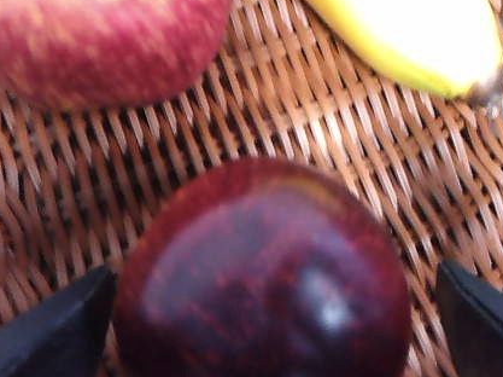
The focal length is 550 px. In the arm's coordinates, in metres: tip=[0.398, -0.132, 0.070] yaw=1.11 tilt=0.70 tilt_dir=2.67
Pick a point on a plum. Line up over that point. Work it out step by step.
Plum: pixel (262, 297)
Spot straight below the gripper: (281, 278)
Gap right in the image ≈ -0.004 m
Gap up in the image ≈ -0.006 m
Image right, in the arm's axes = (cos(yaw), sin(yaw)) = (cos(1.11), sin(1.11)) = (0.445, 0.896)
Image up, in the arm's axes = (-sin(yaw), cos(yaw)) = (-0.896, 0.445)
Move = gap right * image right + gap up * image up = -0.004 * (0.445, 0.896) + (-0.006) * (-0.896, 0.445) = (0.004, -0.006) m
Target = tip + move = (0.398, -0.132) + (0.004, -0.006) = (0.402, -0.138) m
Distance to move = sqrt(0.004^2 + (-0.006)^2) = 0.007 m
Lined up before the move (within 0.02 m)? 0.007 < 0.02, so yes
